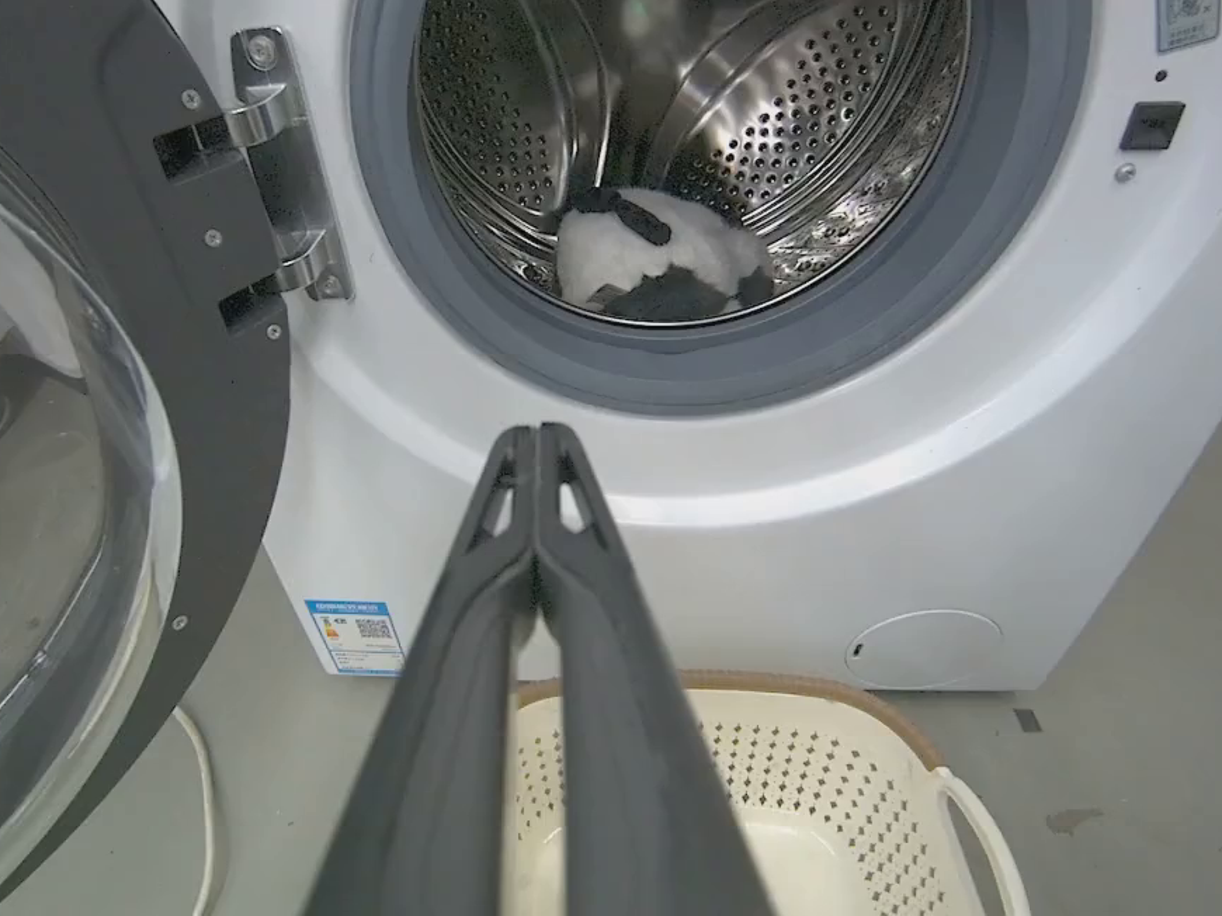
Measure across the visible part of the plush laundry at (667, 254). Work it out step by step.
True span ≈ 17.4 cm
Endpoints: (555, 254), (766, 254)
Span in the image = 766 - 555 = 211 px
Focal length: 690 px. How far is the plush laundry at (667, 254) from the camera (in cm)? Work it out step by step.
Distance from the camera = focal length × true span / span in the image = 690 × 17.4 / 211 = 56.9 cm
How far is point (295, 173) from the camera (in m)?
0.36
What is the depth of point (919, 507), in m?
0.44
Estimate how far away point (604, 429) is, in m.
0.45
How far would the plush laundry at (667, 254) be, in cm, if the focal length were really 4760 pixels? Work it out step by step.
Distance from the camera = focal length × true span / span in the image = 4760 × 17.4 / 211 = 392.5 cm
